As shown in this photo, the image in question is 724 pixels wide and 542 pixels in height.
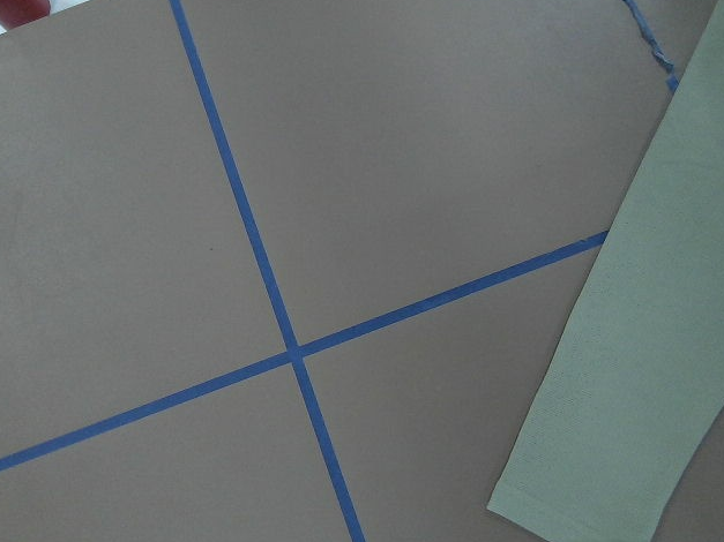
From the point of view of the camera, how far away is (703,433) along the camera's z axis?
42.6 centimetres

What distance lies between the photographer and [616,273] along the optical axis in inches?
17.85

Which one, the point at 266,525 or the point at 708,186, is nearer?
the point at 266,525

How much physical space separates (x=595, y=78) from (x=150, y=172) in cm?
41.4

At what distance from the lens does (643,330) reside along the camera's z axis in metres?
0.443

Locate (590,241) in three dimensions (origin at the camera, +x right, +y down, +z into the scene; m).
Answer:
(0.196, -0.025, 0.461)

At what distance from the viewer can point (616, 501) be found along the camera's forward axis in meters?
0.420

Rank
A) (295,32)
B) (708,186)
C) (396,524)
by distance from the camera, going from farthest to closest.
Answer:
1. (295,32)
2. (708,186)
3. (396,524)

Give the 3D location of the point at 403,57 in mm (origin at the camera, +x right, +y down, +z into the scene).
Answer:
(39, -200, 502)

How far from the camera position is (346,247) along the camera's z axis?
470mm

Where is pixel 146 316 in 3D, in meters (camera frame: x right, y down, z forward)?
(-0.188, 0.040, 0.468)

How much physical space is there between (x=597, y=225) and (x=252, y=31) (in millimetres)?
365

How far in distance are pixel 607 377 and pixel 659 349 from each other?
0.049 m

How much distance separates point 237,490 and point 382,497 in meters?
0.118

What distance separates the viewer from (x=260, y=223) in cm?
47.8

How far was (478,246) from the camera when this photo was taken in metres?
0.465

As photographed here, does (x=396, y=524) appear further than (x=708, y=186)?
No

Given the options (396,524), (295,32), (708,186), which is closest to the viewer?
(396,524)

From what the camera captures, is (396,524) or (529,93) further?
(529,93)

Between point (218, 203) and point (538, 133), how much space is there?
0.963 ft

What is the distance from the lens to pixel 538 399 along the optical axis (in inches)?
17.22

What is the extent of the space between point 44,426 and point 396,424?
29.9 cm

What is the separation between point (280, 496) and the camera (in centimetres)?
43.5
